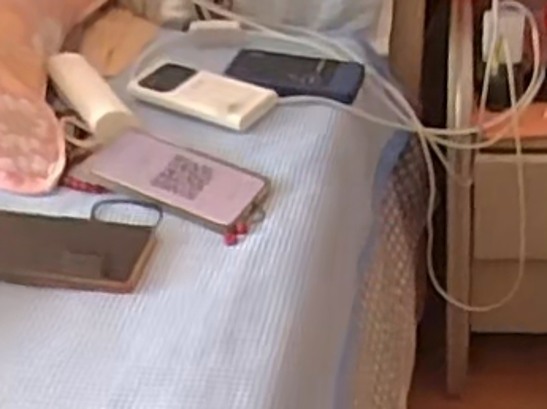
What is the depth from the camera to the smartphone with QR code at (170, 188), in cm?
82.3
